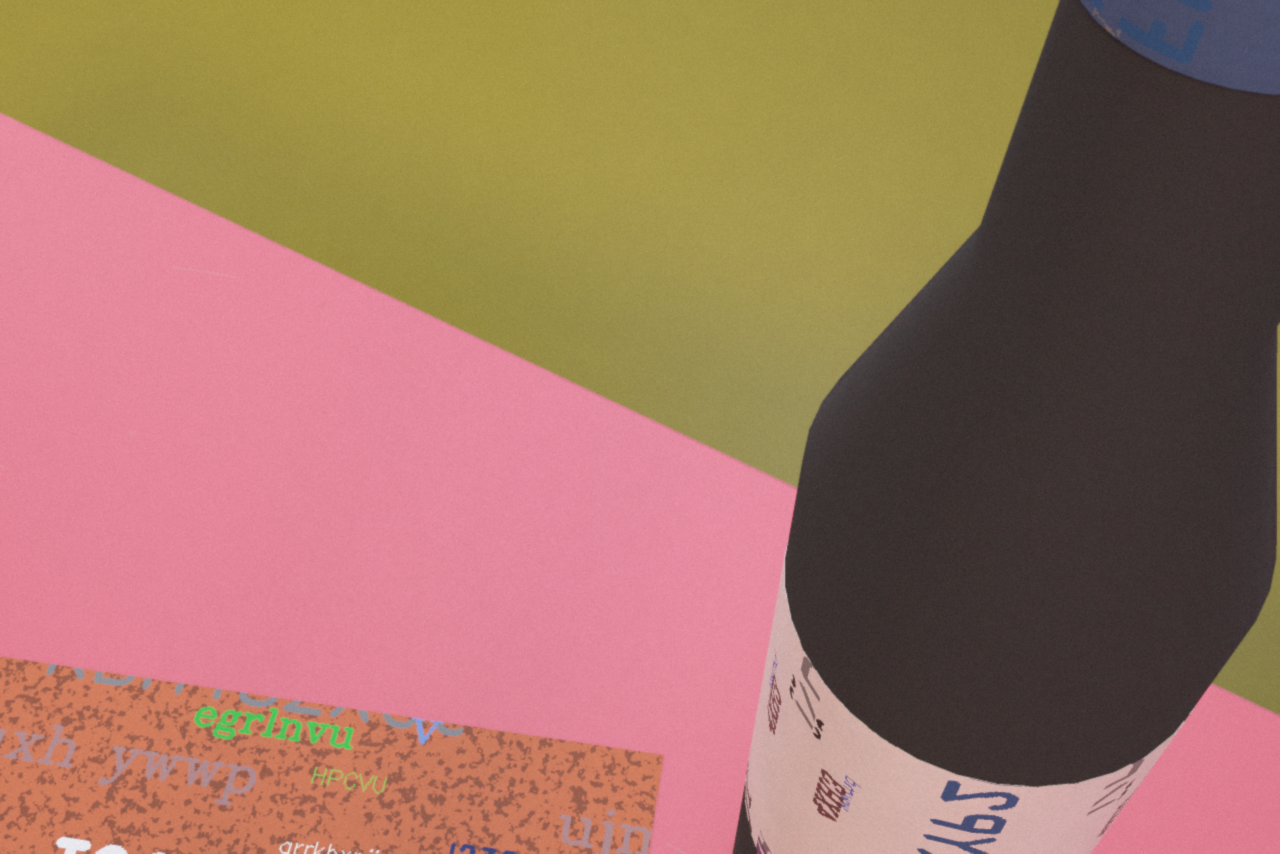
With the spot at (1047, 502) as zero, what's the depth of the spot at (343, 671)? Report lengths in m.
About 0.168 m.
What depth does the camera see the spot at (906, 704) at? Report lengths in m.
About 0.176 m.
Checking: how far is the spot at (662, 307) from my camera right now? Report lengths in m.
About 1.238 m.
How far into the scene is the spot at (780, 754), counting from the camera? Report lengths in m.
About 0.219 m.
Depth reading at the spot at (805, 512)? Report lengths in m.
About 0.180 m.
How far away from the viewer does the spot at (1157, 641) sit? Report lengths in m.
About 0.160 m.
